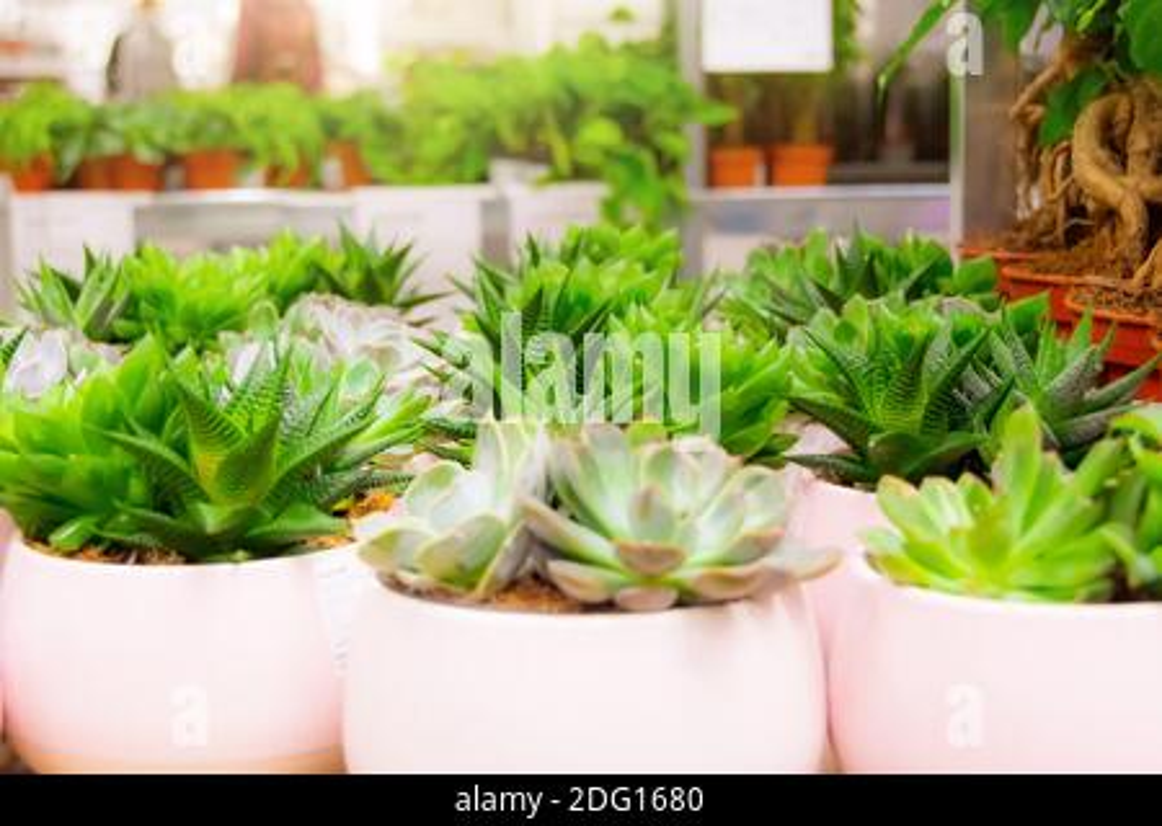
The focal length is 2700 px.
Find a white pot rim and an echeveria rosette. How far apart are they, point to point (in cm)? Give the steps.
White pot rim: pixel (569, 620), depth ≈ 82.1 cm
Echeveria rosette: pixel (664, 525), depth ≈ 82.4 cm
Difference across the image ≈ 4.1 cm
Depth difference = 82.4 - 82.1 = 0.3 cm
Distance = sqrt(difference across the image^2 + depth difference^2) = sqrt(4.1^2 + 0.3^2) = 4.1 cm
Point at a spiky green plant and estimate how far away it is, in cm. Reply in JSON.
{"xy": [259, 458], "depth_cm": 90.8}
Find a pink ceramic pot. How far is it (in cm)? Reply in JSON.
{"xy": [582, 687], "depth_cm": 82.0}
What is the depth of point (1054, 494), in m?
0.84
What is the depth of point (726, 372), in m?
1.04
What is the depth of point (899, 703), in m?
0.85
